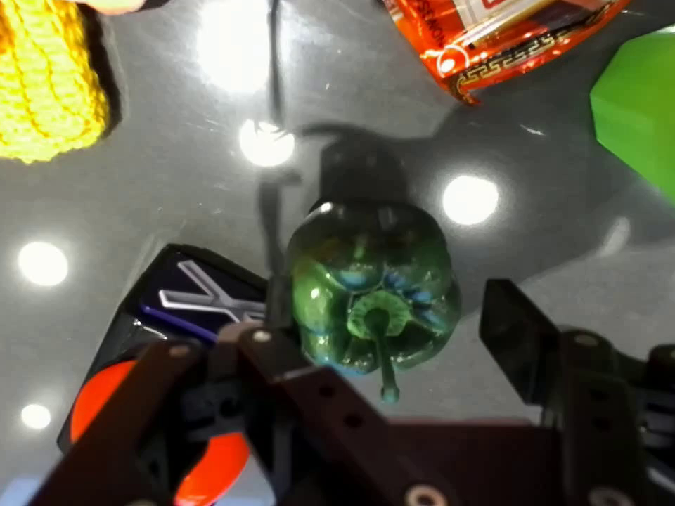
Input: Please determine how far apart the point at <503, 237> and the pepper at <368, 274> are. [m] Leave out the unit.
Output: 0.11
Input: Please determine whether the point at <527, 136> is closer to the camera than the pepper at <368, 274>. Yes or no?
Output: No
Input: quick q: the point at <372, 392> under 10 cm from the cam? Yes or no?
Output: No
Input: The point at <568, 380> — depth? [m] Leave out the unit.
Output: 0.10
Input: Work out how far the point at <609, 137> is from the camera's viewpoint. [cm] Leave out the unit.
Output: 26
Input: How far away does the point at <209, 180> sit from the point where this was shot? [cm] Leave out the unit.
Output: 29
